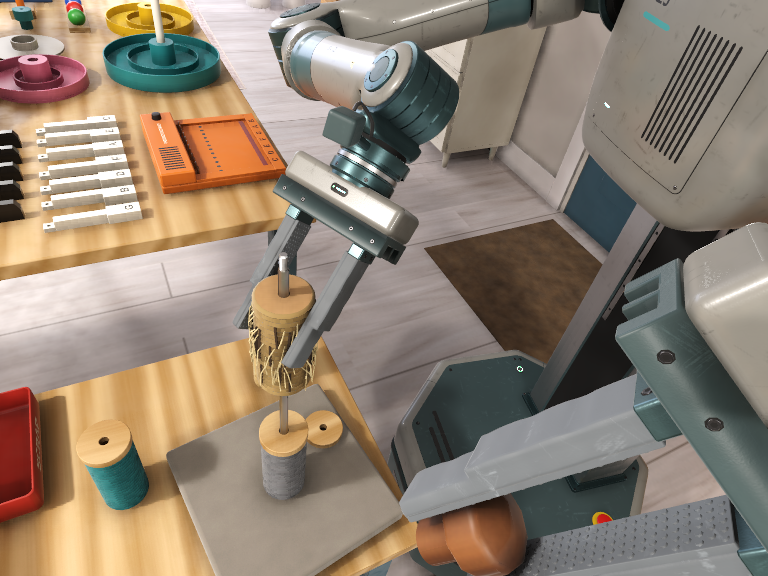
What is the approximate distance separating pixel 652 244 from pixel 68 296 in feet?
5.469

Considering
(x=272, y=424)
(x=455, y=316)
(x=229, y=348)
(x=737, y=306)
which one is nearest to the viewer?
(x=737, y=306)

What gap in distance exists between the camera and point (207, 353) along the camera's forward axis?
91.1 cm

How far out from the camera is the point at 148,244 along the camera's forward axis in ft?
2.418

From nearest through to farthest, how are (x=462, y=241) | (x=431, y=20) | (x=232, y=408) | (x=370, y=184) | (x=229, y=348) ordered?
1. (x=370, y=184)
2. (x=431, y=20)
3. (x=232, y=408)
4. (x=229, y=348)
5. (x=462, y=241)

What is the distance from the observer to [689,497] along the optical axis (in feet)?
4.745

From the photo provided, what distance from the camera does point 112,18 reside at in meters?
1.279

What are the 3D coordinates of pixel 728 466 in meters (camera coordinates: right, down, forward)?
(0.100, 0.052, 0.152)

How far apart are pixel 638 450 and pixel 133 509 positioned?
0.728 m

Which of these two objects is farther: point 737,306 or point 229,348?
point 229,348

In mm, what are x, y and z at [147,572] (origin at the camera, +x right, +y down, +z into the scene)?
(-299, 360, 659)

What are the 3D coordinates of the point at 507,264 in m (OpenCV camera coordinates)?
(0.492, -0.094, 2.073)

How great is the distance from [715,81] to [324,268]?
1513 millimetres

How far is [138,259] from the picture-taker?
1829 millimetres

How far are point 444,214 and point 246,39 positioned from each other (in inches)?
82.07

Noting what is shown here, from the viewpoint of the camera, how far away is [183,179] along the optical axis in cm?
80.4

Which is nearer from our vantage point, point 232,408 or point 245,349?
point 232,408

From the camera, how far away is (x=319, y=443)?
2.536 ft

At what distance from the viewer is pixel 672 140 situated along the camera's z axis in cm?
57.4

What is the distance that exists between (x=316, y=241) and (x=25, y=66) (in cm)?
115.9

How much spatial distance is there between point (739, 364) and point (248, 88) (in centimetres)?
310.2

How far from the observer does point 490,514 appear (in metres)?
0.222

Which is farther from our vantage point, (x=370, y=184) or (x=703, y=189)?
(x=703, y=189)
